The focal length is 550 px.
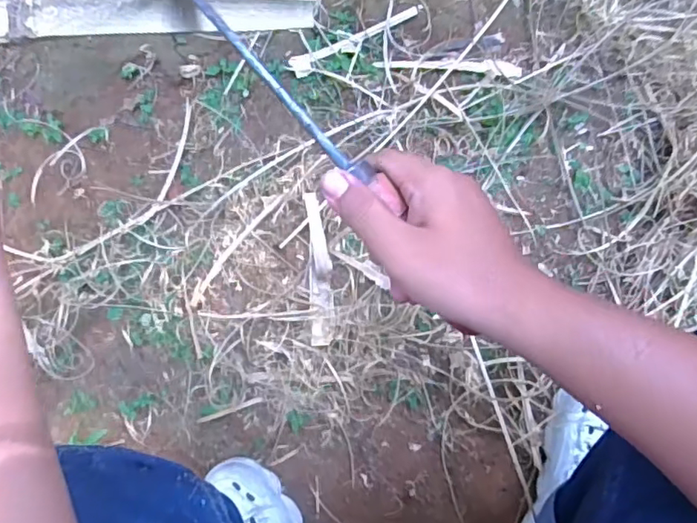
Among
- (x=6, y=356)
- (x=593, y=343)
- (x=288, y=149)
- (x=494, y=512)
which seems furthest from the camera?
(x=288, y=149)

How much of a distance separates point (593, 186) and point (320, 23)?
0.44m

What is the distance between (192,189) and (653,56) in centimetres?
64.7

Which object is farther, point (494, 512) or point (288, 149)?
point (288, 149)

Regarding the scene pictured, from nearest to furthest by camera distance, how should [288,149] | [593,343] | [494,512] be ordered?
[593,343] < [494,512] < [288,149]

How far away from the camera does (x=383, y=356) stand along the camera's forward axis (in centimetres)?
69.7

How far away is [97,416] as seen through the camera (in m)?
0.71

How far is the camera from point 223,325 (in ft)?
2.37

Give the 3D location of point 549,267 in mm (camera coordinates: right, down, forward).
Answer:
(261, 7, 709)

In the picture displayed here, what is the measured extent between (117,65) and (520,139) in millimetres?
583

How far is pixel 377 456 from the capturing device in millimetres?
700

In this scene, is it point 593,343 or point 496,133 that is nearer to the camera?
point 593,343

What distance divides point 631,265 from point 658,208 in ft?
0.26

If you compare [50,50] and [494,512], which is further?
[50,50]

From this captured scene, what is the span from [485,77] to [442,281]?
553 mm

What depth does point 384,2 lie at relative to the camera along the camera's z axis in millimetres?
790

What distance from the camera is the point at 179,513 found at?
1.151 ft

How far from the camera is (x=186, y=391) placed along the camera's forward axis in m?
0.71

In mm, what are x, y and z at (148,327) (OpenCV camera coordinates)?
(-255, 84, 721)

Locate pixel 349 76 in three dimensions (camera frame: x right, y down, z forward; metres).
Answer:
(0.002, -0.260, 0.778)

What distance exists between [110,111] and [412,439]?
0.61m

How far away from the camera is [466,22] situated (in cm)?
76.9

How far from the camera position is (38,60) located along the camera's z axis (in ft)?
2.63
